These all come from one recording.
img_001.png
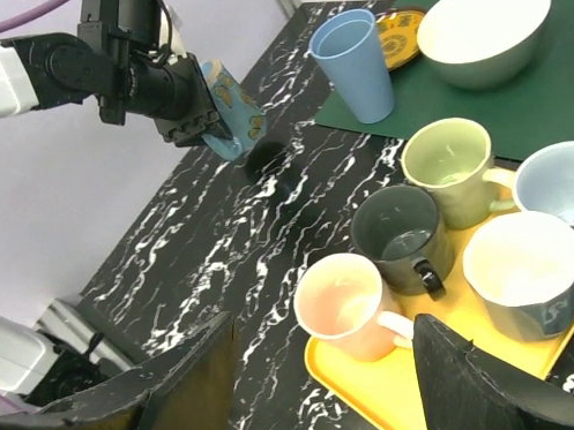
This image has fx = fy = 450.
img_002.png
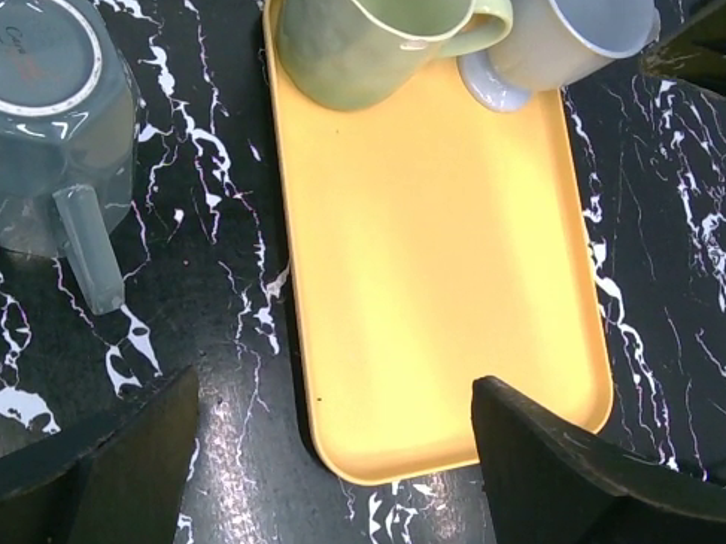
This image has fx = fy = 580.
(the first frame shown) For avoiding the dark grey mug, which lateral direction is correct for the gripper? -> left
